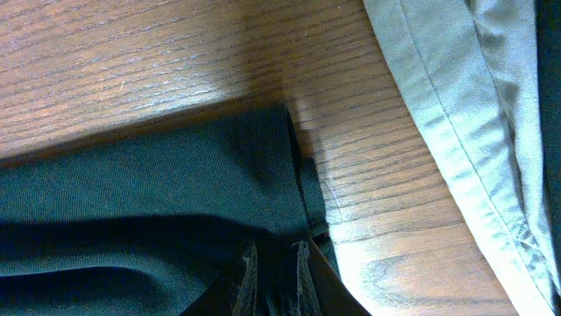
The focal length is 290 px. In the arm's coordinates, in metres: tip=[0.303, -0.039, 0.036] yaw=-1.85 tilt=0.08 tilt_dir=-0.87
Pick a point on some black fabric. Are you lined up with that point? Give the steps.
Black fabric: pixel (133, 215)
Spot straight below the gripper: (274, 203)
Offset right in the image ~ -0.069 m
Offset up in the image ~ -0.010 m
Image right, in the arm's axes = (cos(yaw), sin(yaw)) = (cos(-1.85), sin(-1.85)) = (-0.276, -0.961)
Image up, in the arm's axes = (-sin(yaw), cos(yaw)) = (0.961, -0.276)
Move = offset right * image right + offset up * image up = -0.069 * (-0.276, -0.961) + (-0.010) * (0.961, -0.276) = (0.009, 0.069) m
New position = tip + move = (0.303, -0.039) + (0.009, 0.069) = (0.312, 0.030) m
Distance to move = sqrt(0.009**2 + 0.069**2) = 0.070 m
Lined up (within 0.02 m)? 0.070 >= 0.02, so no
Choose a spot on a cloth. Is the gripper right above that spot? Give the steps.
Cloth: pixel (458, 43)
Spot straight below the gripper: (274, 203)
Offset right in the image ~ 0.072 m
Offset up in the image ~ 0.068 m
Image right, in the arm's axes = (cos(yaw), sin(yaw)) = (cos(-1.85), sin(-1.85)) = (-0.276, -0.961)
Image up, in the arm's axes = (-sin(yaw), cos(yaw)) = (0.961, -0.276)
Move = offset right * image right + offset up * image up = 0.072 * (-0.276, -0.961) + 0.068 * (0.961, -0.276) = (0.045, -0.088) m
New position = tip + move = (0.303, -0.039) + (0.045, -0.088) = (0.348, -0.127) m
Distance to move = sqrt(0.045**2 + (-0.088)**2) = 0.099 m
Lined up (within 0.02 m)? 0.099 >= 0.02, so no
